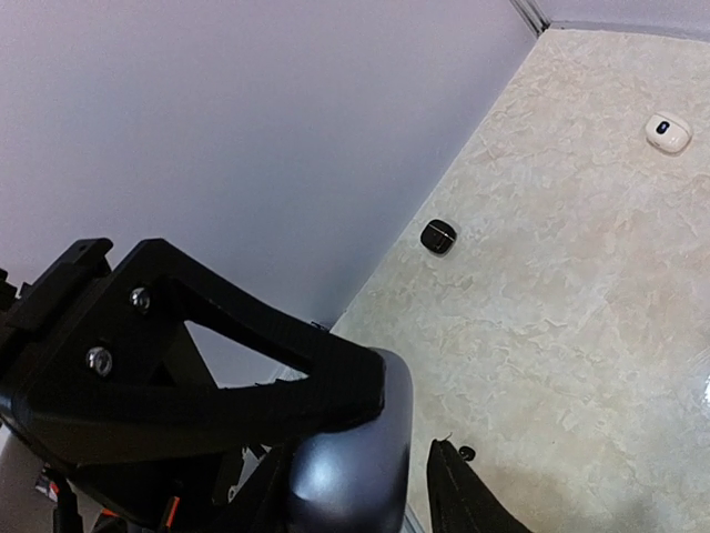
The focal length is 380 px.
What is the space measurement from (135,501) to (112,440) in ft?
0.17

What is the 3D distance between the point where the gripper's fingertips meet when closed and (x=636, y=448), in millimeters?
296

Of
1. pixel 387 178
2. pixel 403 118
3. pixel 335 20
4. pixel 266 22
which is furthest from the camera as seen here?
pixel 387 178

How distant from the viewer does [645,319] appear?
0.910ft

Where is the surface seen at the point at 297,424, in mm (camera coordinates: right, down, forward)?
(-12, 32, 72)

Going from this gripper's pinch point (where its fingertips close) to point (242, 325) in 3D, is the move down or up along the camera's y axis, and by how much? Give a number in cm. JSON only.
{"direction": "up", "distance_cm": 3.8}

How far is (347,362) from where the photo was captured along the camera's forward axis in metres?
0.08

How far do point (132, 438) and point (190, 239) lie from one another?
0.52 metres

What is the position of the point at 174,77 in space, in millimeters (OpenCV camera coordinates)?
(-247, -255, 430)

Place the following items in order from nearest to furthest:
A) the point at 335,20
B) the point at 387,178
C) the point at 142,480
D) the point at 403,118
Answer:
the point at 142,480 < the point at 335,20 < the point at 403,118 < the point at 387,178

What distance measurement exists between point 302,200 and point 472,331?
0.32 m

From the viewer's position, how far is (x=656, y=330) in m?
0.27

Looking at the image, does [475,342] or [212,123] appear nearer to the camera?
[475,342]

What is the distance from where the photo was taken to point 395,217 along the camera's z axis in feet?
2.15

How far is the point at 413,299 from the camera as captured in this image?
1.736ft

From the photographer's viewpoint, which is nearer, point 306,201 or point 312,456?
point 312,456

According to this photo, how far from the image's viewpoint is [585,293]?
33.8 cm

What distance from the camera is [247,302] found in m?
0.09

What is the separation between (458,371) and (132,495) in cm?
38.4

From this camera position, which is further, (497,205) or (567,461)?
(497,205)

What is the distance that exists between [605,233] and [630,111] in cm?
17.7

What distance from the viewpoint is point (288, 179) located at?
1.827 ft

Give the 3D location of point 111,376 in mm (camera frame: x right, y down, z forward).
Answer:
(-56, 26, 72)

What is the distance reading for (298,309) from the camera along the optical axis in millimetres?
659

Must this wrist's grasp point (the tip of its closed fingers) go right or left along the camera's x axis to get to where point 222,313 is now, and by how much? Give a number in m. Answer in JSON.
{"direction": "left", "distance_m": 0.035}

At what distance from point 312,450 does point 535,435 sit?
328 millimetres

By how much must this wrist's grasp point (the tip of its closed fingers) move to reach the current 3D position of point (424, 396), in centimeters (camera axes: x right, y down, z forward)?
(8.2, 10.8, 34.6)
